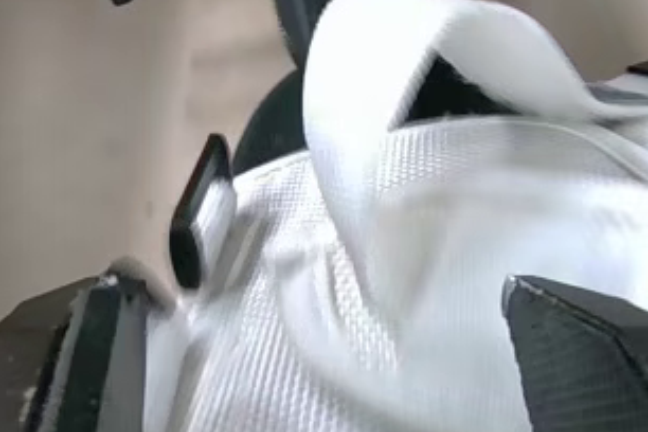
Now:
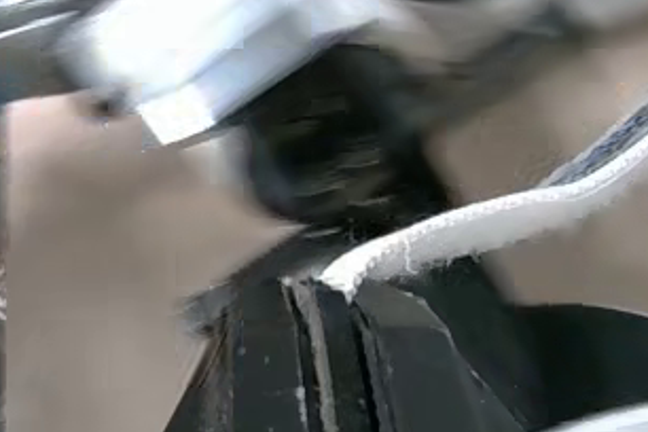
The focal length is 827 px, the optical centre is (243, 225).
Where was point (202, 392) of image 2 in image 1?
on the gripper
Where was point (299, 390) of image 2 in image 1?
on the gripper
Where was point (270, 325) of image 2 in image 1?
on the gripper
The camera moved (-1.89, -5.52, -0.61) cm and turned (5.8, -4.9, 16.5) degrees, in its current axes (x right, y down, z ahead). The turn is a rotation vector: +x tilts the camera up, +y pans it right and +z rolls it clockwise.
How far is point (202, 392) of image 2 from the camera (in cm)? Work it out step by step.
Same point in image 1: it moves with the camera, so can't triangulate
Depth by eye ≈ 7.1 cm
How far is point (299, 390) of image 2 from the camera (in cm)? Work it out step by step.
Same point in image 1: it moves with the camera, so can't triangulate
Depth by eye ≈ 6.7 cm
